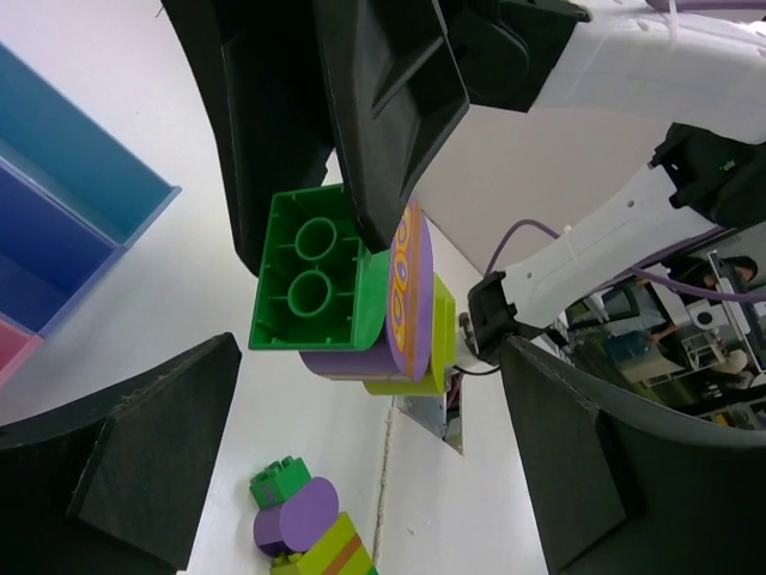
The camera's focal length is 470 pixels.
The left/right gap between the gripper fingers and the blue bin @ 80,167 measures 210 mm left.
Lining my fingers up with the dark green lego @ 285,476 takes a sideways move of 70 mm left.
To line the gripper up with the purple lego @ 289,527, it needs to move 64 mm left.
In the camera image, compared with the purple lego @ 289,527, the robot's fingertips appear higher.
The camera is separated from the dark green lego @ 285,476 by 351 mm.
